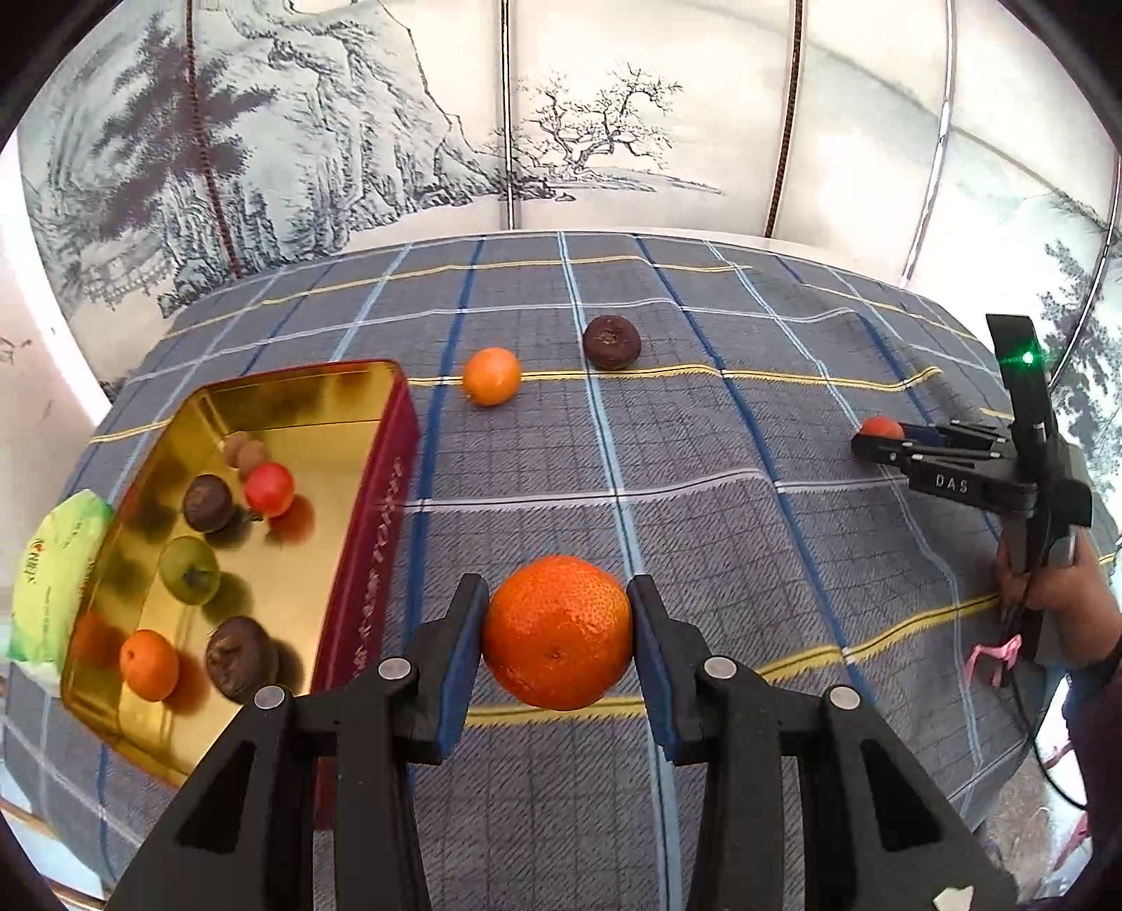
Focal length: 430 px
1. Scanning this photo from bottom to top, which do you reach first, the tomato @ (882, 426) or the orange mandarin @ (558, 631)?
(A) the tomato (B) the orange mandarin
B
2. If a scanner bar swept this photo starting at its right side, which would it pass over sooner, the tomato @ (882, 426) or the orange mandarin @ (558, 631)?
(A) the tomato (B) the orange mandarin
A
3. Suppose an object were set at the exact midpoint of the tomato @ (882, 426) and the orange mandarin @ (558, 631). Would it show up left of the tomato @ (882, 426) in the image?
(A) no (B) yes
B
